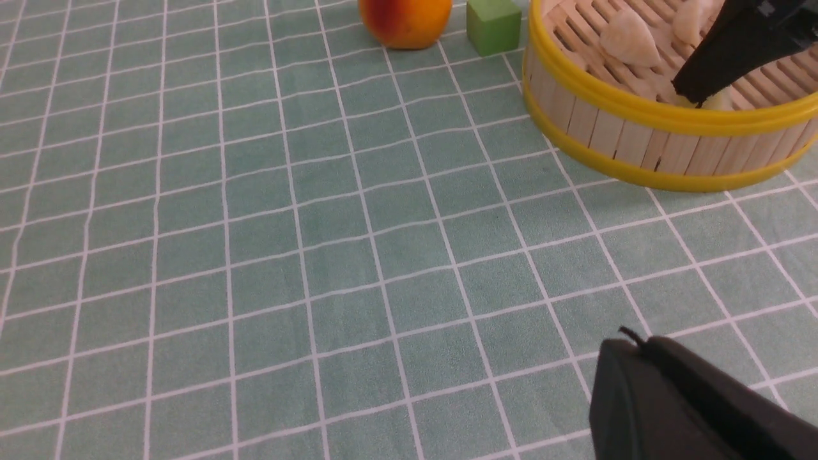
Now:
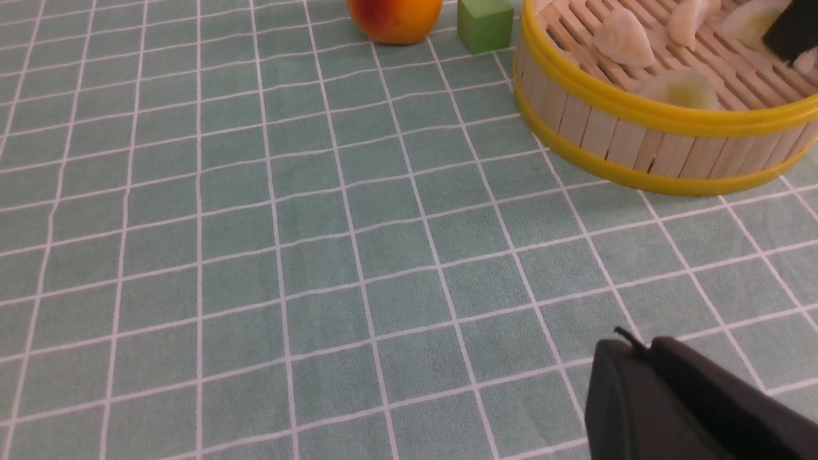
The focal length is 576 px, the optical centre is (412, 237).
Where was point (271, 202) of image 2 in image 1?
[293, 207]
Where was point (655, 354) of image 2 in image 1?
on the gripper
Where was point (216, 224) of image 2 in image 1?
[242, 229]
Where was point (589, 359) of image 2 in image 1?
[600, 352]
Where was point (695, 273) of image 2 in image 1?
[702, 268]
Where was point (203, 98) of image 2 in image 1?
[224, 107]
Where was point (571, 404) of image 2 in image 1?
[584, 395]
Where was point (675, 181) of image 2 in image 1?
[682, 178]
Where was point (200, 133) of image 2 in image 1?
[223, 141]
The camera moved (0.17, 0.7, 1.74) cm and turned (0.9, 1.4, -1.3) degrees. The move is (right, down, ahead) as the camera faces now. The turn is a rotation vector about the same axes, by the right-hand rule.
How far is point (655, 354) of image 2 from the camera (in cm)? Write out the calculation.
Match in image 1: it moves with the camera, so can't triangulate
Depth: about 10.6 cm
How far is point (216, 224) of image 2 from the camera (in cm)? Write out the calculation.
Match in image 1: (242, 229)
Lens distortion: small
With the camera's turn undone = (242, 229) rotated by (-0.9, -1.4, 1.3) degrees = (227, 234)
Shift in x = 227 - 216 = 11 px
Pixels from centre = 227 - 412 = -185 px
Depth = (focal length * move right - pixels from centre * move ahead) / shift = (576 * 0.17 - (-185) * 1.74) / 11 = (97.92 - (-321.9)) / 11 = 419.82 / 11 = 38.2 cm
